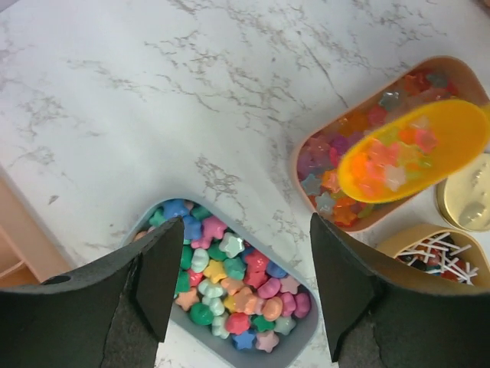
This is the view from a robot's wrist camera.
**Question:** Given the gripper's current pointing direction, how far ahead of the fingertips is the yellow scoop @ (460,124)? I need it in centimetres. A rough figure will do. Answer in a sentence.
**Answer:** Ignoring sideways offset, the yellow scoop is ahead of the fingertips along the gripper's axis by 10 cm.

**Question:** Tell me which way, left or right, the TCP should go for the yellow scoop. Answer in a sentence.
**Answer:** The side of the gripper that the yellow scoop is on is the right.

